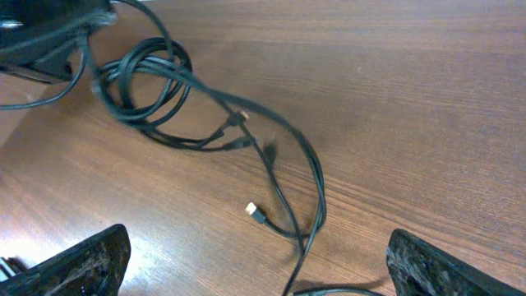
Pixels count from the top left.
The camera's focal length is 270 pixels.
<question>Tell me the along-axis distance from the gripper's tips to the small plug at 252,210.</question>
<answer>approx. 0.248 meters</answer>
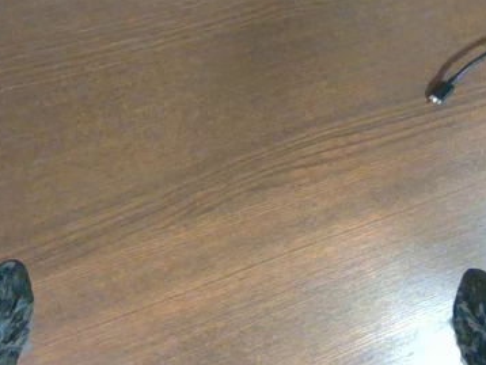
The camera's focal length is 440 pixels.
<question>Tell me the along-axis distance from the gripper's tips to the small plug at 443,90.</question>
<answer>approx. 0.382 meters</answer>
